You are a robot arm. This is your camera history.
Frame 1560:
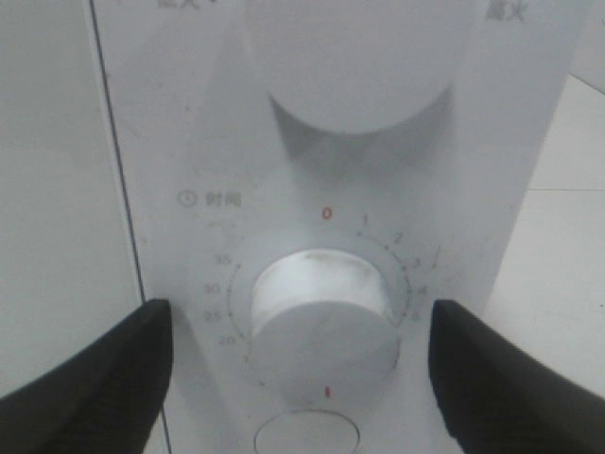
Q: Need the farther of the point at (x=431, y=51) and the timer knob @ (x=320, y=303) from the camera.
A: timer knob @ (x=320, y=303)
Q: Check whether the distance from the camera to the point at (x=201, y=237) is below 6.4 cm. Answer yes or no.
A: No
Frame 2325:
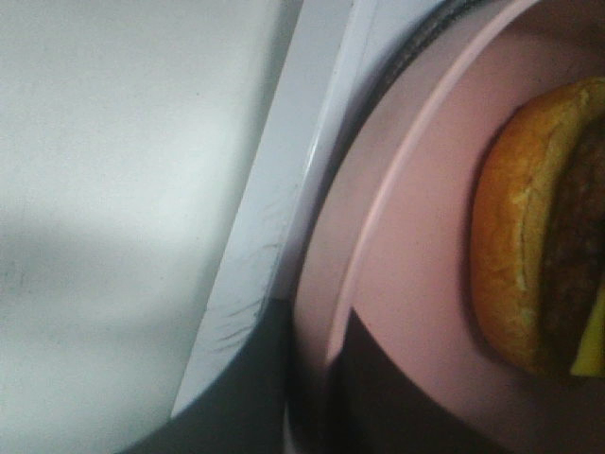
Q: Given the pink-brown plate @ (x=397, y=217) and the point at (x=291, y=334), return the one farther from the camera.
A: pink-brown plate @ (x=397, y=217)
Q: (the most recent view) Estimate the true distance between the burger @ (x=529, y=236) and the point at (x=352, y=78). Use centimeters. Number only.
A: 6.8
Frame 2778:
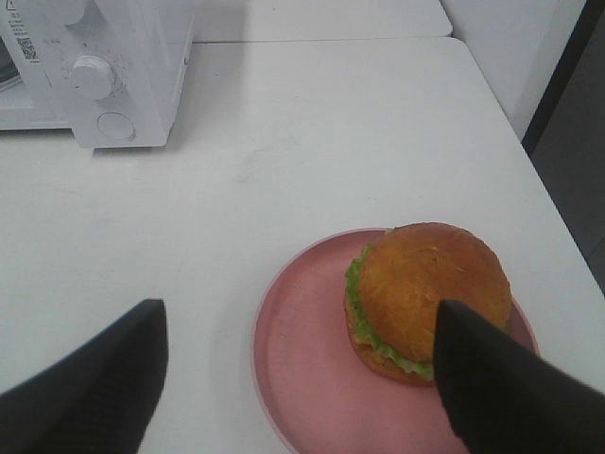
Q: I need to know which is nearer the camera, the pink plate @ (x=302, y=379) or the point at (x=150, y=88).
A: pink plate @ (x=302, y=379)
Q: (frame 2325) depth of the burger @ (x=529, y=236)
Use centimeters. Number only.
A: 13.6
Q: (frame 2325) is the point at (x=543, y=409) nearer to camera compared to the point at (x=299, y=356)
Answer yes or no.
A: No
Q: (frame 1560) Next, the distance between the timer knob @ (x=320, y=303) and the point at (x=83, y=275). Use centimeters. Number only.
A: 6.1
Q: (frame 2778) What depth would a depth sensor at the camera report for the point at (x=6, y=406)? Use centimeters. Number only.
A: 7.0
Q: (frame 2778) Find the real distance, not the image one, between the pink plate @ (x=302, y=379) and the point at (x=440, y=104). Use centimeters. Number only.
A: 39.2
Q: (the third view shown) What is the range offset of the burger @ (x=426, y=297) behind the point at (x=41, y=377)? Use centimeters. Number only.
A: 21.4
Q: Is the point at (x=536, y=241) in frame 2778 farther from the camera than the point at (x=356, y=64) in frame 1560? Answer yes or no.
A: Yes
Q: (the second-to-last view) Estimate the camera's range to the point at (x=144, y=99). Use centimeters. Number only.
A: 14.8
